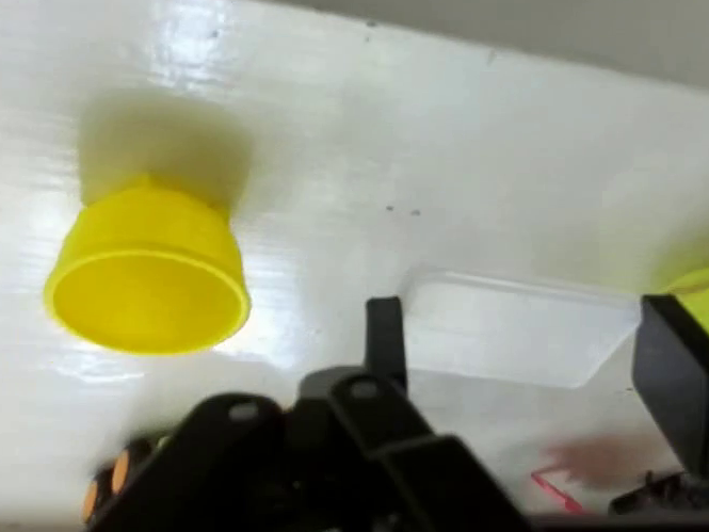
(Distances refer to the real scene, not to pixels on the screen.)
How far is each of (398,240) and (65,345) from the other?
0.470ft

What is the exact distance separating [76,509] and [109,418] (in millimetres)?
130

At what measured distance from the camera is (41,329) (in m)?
0.307

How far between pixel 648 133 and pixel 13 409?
0.294 metres

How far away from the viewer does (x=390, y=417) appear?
0.382 feet

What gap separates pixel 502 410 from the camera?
40.3 cm

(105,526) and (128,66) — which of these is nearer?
(105,526)

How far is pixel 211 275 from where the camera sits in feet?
0.821

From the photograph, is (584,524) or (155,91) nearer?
(584,524)

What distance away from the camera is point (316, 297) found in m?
0.301

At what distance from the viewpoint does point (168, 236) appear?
0.720 feet

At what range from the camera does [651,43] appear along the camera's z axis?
0.745 ft

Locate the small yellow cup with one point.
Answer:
(148, 269)

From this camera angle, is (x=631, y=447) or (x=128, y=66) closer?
(x=128, y=66)

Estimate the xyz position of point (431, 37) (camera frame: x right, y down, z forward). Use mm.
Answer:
(20, -59, 200)

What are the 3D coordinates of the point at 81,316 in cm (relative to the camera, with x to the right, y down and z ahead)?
(-8.4, 1.5, 24.5)

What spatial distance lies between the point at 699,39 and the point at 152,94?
6.50 inches

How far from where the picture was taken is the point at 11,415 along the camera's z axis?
14.37 inches
